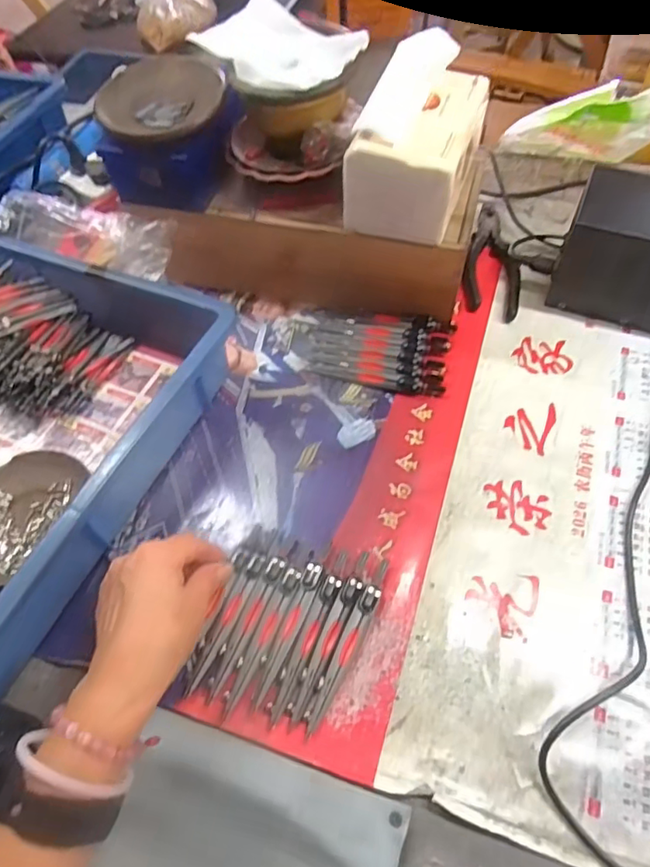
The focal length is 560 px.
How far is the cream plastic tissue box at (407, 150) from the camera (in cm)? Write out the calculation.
Edge pixels: (437, 27), (393, 240)
True size across the line of sight ~ 18.2 cm
Size in the image = sqrt((437 - 393)**2 + (240 - 27)**2) = 217 px
Distance from the camera = focal length * true size / size in the image = 560 * 18.2 / 217 = 47.0 cm
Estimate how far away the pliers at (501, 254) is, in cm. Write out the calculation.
Edge pixels: (492, 203), (470, 312)
True size across the line of sight ~ 11.9 cm
Size in the image = sqrt((492 - 470)**2 + (312 - 203)**2) = 111 px
Distance from the camera = focal length * true size / size in the image = 560 * 11.9 / 111 = 60.0 cm
